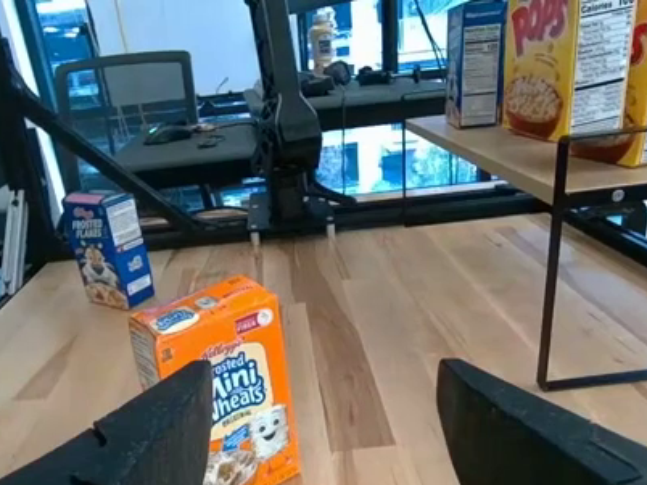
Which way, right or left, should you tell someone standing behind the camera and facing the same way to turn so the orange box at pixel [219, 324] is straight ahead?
left

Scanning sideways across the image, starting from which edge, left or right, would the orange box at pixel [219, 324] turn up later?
right

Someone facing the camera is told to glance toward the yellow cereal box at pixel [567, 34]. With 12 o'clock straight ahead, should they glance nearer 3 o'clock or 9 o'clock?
9 o'clock

